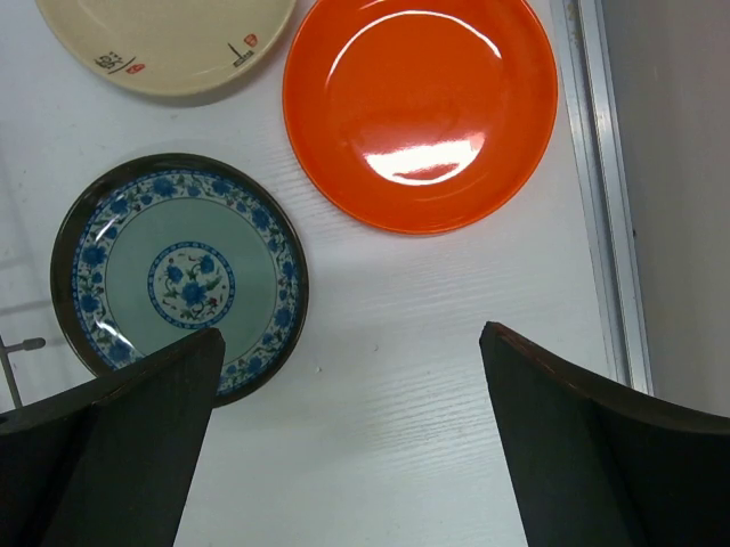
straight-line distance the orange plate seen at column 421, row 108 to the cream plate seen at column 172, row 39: 149 mm
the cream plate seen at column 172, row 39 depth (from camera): 257 mm
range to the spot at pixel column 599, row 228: 280 mm
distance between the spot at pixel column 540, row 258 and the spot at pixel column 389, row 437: 145 mm
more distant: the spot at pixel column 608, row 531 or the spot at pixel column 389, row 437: the spot at pixel column 389, row 437
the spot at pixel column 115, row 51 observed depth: 255 mm
